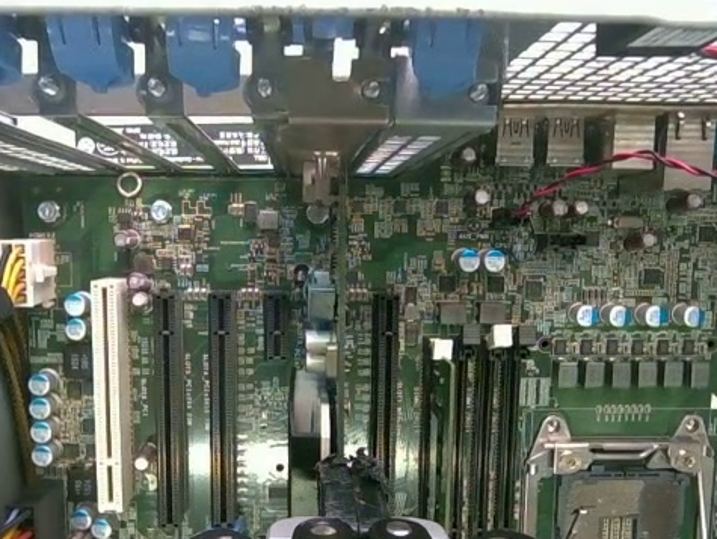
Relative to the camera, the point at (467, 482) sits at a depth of 23.3 cm.
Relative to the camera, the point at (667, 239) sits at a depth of 23.6 cm.
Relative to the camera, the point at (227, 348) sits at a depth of 22.2 cm.
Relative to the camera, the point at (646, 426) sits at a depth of 23.9 cm.
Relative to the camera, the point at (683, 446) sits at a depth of 23.9 cm.
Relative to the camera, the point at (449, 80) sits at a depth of 10.8 cm.
